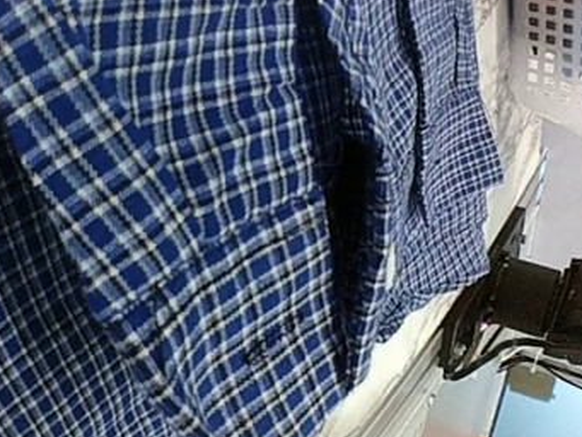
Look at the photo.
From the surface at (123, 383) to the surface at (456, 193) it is 7.6 inches.
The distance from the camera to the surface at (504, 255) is 19.4 inches.
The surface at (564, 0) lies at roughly 13.5 inches from the camera.
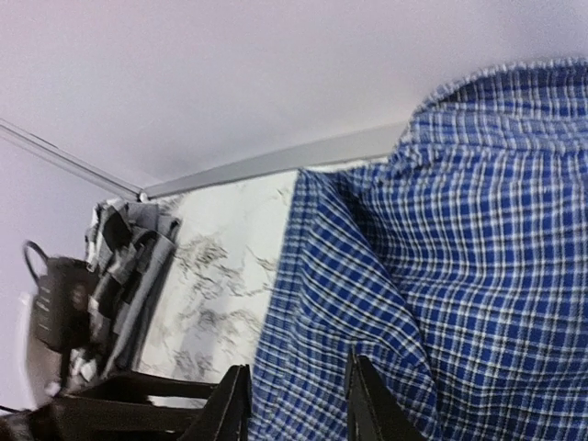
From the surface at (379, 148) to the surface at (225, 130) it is 5.7 inches.
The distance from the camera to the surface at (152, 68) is 8.0 inches.
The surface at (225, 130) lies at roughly 10.6 inches from the camera.
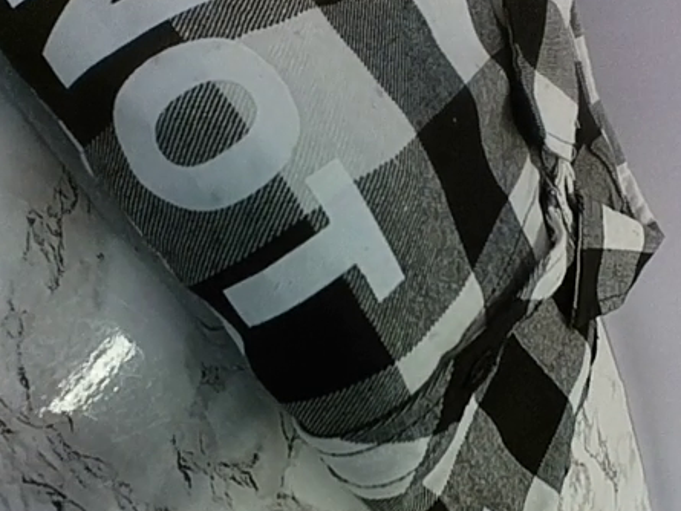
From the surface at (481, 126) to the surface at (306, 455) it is 4.9 inches.
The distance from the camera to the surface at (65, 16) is 3.3 inches.
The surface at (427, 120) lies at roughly 4.8 inches from the camera.
